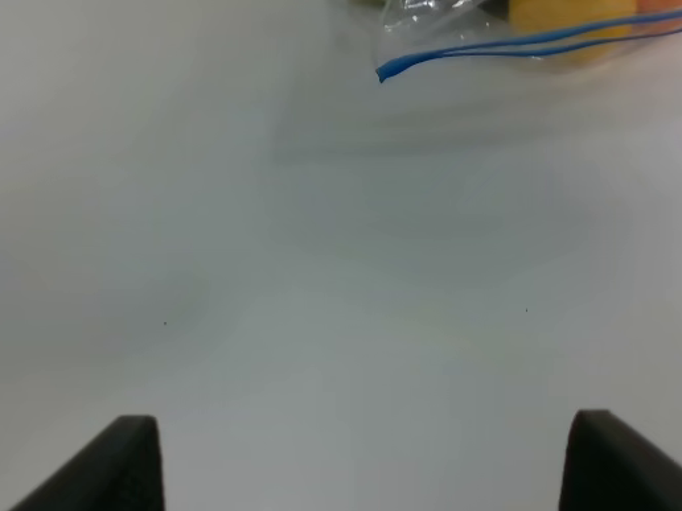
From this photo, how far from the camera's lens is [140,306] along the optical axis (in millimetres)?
427

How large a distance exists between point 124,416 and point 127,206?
5.57 inches

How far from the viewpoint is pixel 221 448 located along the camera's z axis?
379mm

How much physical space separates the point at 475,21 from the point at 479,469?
0.953ft

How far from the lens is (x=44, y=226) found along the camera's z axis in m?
0.460

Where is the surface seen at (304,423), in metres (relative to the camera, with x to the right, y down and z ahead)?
(-0.018, 0.081, 0.386)

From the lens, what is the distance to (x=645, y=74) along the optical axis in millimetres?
527

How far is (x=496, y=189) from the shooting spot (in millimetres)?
474

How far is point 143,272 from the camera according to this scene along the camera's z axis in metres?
0.441

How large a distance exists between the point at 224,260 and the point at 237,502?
138 millimetres

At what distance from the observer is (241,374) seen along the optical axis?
1.321ft

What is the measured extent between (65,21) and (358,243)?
0.913 feet

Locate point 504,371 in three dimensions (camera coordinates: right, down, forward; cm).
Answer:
(8.2, 5.9, 40.3)

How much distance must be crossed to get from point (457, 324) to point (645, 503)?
32.7 centimetres

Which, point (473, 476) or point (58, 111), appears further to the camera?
point (58, 111)

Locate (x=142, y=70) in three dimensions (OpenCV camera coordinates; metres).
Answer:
(-0.131, -0.122, 0.536)

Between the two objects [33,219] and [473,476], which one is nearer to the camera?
[473,476]

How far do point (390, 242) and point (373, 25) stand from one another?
0.183m

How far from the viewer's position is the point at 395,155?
1.607 feet

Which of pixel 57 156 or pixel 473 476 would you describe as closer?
pixel 473 476

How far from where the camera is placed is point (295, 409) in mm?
390
